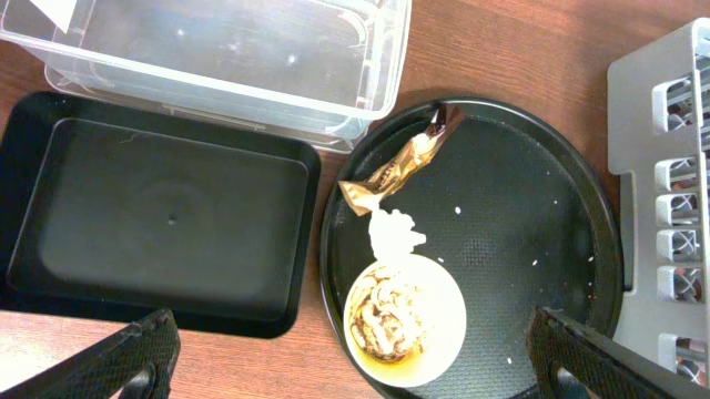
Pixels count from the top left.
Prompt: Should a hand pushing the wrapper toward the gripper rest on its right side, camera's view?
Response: Yes.

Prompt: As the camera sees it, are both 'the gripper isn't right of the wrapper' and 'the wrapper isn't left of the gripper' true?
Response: Yes.

